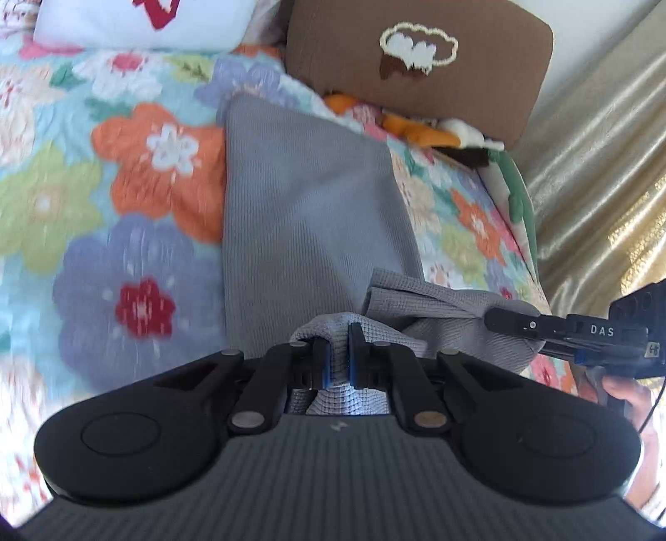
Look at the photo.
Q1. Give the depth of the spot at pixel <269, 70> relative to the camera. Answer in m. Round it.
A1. 0.39

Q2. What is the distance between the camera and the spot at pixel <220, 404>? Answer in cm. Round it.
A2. 7

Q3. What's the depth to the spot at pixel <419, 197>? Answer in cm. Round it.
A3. 52

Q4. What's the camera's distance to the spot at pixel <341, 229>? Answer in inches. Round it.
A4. 13

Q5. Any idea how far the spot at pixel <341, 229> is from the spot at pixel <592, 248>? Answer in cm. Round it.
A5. 91

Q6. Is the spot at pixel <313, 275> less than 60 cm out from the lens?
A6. Yep

